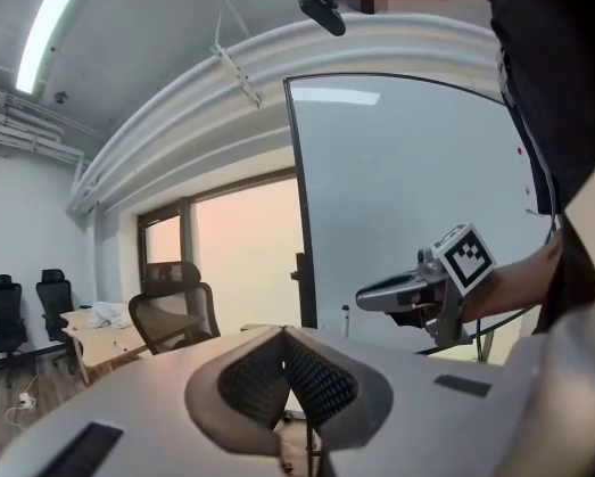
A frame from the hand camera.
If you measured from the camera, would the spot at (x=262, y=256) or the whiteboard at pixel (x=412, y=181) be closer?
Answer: Closer: the whiteboard at pixel (x=412, y=181)
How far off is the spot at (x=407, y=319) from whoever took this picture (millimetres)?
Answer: It's about 239mm away.
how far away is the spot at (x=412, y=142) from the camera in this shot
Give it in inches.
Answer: Somewhere near 16.1in.
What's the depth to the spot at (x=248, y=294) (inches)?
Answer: Roughly 52.4in.
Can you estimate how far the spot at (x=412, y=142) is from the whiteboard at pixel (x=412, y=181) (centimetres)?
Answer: Straight line: 12.0cm.
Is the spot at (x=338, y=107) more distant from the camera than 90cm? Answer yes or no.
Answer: no
